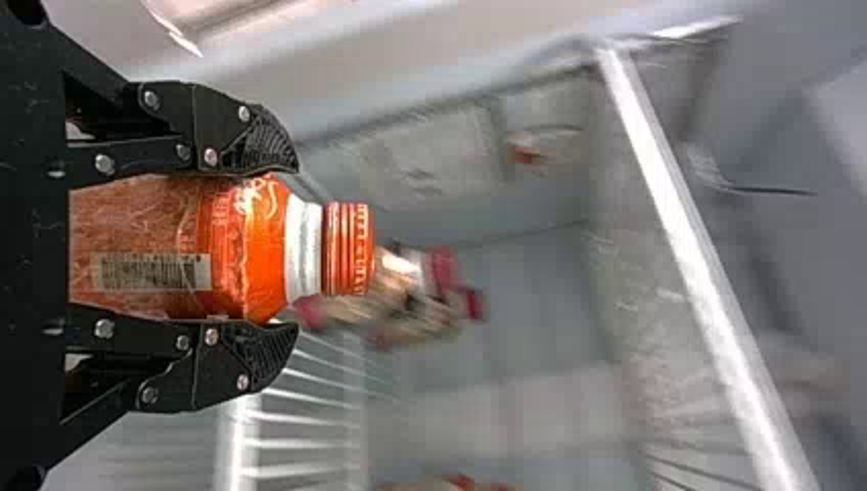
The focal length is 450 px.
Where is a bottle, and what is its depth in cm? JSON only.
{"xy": [197, 248], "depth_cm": 13.8}
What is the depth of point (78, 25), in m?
1.052
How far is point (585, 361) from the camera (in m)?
0.554
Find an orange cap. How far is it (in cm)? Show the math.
Position in the image: (350, 238)
Opposite edges: (348, 203), (348, 293)
Apparent size = 293 - 203 = 90 px
Real size ≈ 3.4 cm
Depth = focal length * real size / apparent size = 450 * 3.4 / 90 = 17.0 cm
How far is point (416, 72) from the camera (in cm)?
34.6
